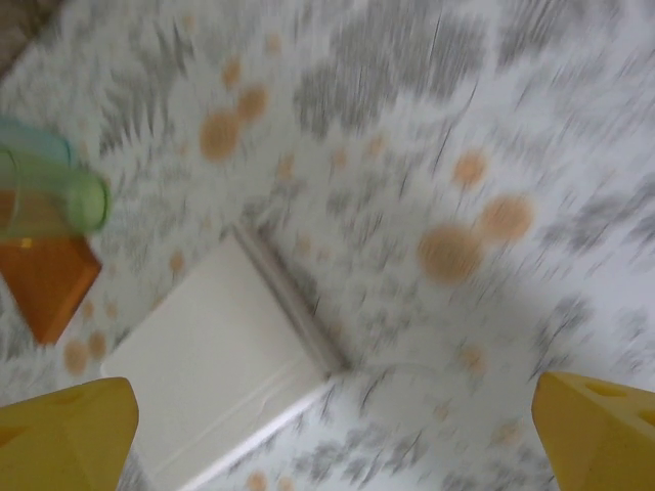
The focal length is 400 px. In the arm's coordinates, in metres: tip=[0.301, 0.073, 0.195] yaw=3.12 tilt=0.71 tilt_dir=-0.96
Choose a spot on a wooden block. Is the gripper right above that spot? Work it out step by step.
Wooden block: at (48, 275)
Going straight down, the gripper lands at: (461, 329)
Offset right in the picture ≈ -0.417 m
Offset up in the picture ≈ 0.046 m
Picture right, in the arm's axes = (cos(yaw), sin(yaw)) = (cos(3.12), sin(3.12)) = (-1.000, 0.022)
Picture up, in the arm's axes = (-sin(yaw), cos(yaw)) = (-0.022, -1.000)
Move = offset right * picture right + offset up * picture up = -0.417 * (-1.000, 0.022) + 0.046 * (-0.022, -1.000) = (0.416, -0.055) m
Target = tip + move = (0.301, 0.073) + (0.416, -0.055) = (0.717, 0.018) m
Distance to move = sqrt(0.416^2 + (-0.055)^2) = 0.420 m
Lined up (within 0.02 m)? 0.420 >= 0.02, so no
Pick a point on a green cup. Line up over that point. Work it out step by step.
Green cup: at (51, 198)
Going straight down, the gripper lands at: (461, 329)
Offset right in the picture ≈ -0.328 m
Offset up in the picture ≈ 0.109 m
Picture right, in the arm's axes = (cos(yaw), sin(yaw)) = (cos(3.12), sin(3.12)) = (-1.000, 0.022)
Picture up, in the arm's axes = (-sin(yaw), cos(yaw)) = (-0.022, -1.000)
Move = offset right * picture right + offset up * picture up = -0.328 * (-1.000, 0.022) + 0.109 * (-0.022, -1.000) = (0.326, -0.116) m
Target = tip + move = (0.301, 0.073) + (0.326, -0.116) = (0.627, -0.043) m
Distance to move = sqrt(0.326^2 + (-0.116)^2) = 0.346 m
Lined up to begin with (within 0.02 m)? 0.346 >= 0.02, so no
